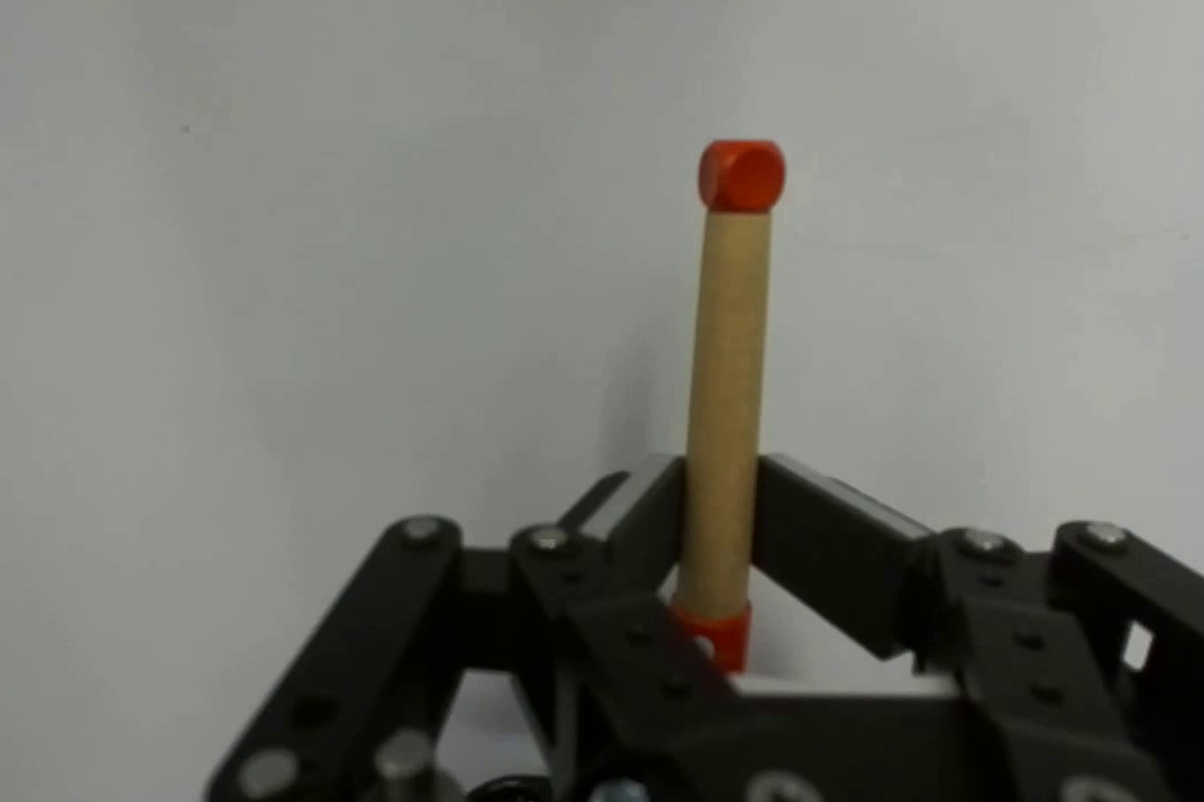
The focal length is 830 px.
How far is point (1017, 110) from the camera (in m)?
0.167
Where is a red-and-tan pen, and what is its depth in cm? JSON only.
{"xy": [726, 402], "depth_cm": 14.8}
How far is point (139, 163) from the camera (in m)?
0.201
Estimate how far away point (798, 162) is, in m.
0.178
